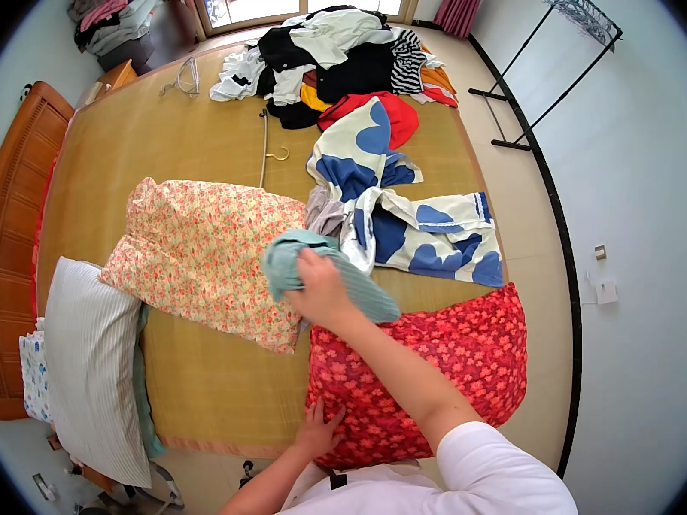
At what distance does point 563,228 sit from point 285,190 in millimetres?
1848

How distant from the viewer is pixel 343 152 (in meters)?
0.710

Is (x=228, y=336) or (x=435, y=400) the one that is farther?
(x=228, y=336)

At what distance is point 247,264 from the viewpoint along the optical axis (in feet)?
1.981

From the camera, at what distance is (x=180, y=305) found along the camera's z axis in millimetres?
613

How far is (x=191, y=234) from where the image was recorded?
615mm

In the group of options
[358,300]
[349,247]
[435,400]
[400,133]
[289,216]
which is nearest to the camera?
[435,400]

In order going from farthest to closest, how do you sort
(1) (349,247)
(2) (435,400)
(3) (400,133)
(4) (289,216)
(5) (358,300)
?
(3) (400,133), (4) (289,216), (1) (349,247), (5) (358,300), (2) (435,400)

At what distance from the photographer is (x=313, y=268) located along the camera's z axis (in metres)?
0.366

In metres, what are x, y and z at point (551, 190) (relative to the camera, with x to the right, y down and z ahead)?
(1.523, -0.499, 1.455)

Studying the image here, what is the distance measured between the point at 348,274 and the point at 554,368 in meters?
2.012

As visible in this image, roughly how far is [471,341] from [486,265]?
10.40 inches

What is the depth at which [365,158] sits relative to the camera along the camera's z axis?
72.1cm

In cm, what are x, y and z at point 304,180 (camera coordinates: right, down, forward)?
(-11.7, -23.3, 77.3)

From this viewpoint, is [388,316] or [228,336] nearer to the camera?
[388,316]

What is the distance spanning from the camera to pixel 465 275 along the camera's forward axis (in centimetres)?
73.0

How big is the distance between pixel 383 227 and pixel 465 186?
1.182ft

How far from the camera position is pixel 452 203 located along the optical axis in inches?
29.78

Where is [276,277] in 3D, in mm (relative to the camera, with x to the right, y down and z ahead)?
(-89, 27, 346)

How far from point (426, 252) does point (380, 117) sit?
1.368 ft

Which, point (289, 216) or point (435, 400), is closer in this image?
point (435, 400)

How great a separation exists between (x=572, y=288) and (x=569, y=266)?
0.524 feet

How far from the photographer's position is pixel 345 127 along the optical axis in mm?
694
